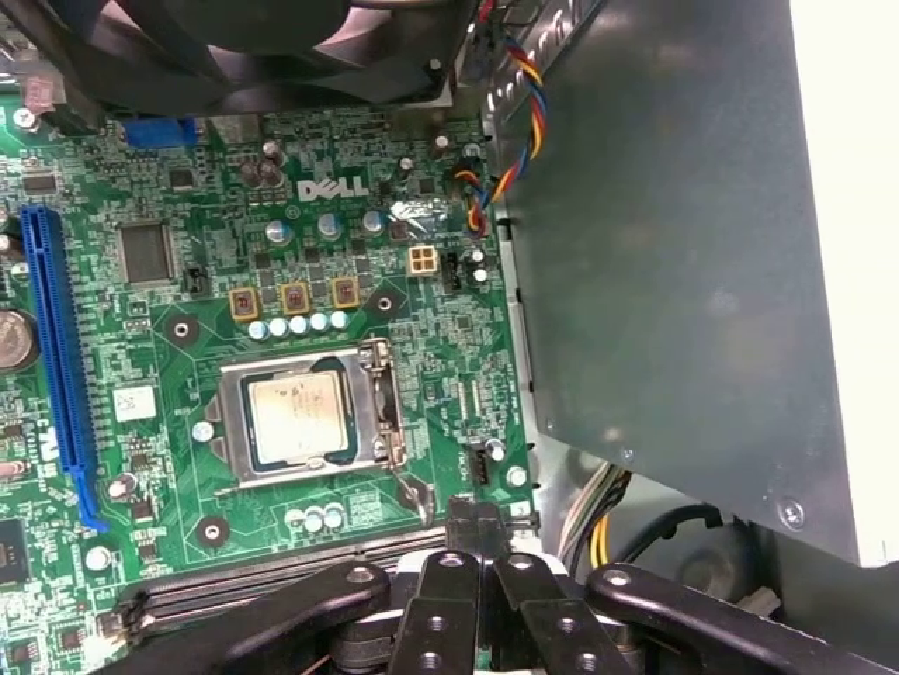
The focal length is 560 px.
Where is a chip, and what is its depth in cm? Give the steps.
Location: (145, 253)
Endpoints: (142, 224), (148, 283)
Size in pixels = √((148 − 142)² + (283 − 224)²) = 59 px
Physical size ≈ 2.1 cm
Depth = focal length × physical size ÷ size in pixels = 560 × 2.1 ÷ 59 = 19.9 cm
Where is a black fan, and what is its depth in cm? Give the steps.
Location: (145, 56)
Endpoints: (47, 58), (453, 58)
Size in pixels = 453 − 47 = 406 px
Physical size ≈ 9.3 cm
Depth = focal length × physical size ÷ size in pixels = 560 × 9.3 ÷ 406 = 12.8 cm
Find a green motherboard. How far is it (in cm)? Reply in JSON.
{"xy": [285, 315], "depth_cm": 21.1}
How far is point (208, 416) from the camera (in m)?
0.20
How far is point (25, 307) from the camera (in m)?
0.19
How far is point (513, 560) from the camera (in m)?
0.12
